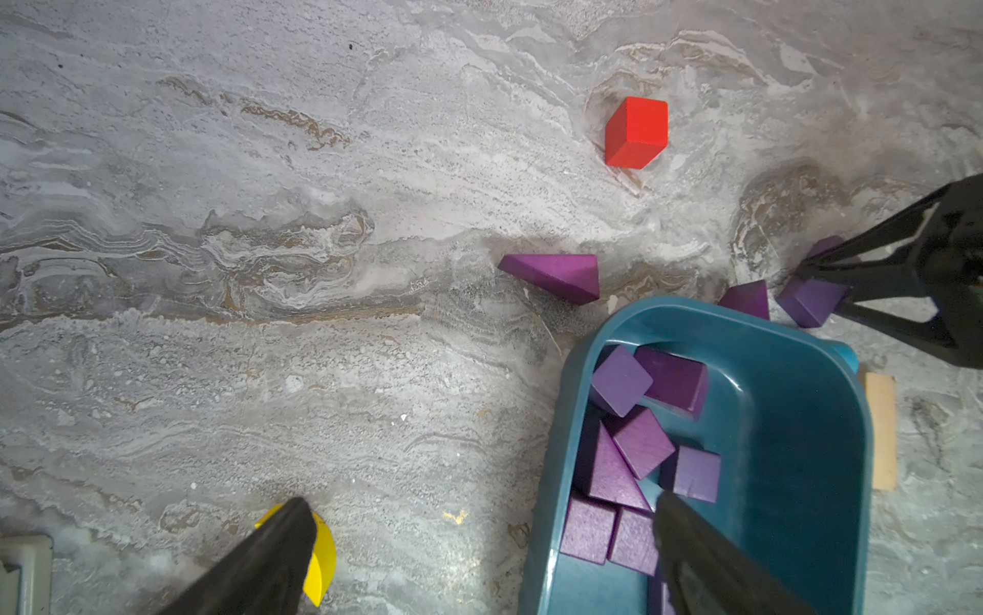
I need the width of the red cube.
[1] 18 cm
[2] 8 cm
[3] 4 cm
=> 3
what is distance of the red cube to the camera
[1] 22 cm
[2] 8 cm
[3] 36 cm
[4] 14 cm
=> 1
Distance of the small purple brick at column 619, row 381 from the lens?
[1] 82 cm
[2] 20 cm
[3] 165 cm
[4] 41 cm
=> 2
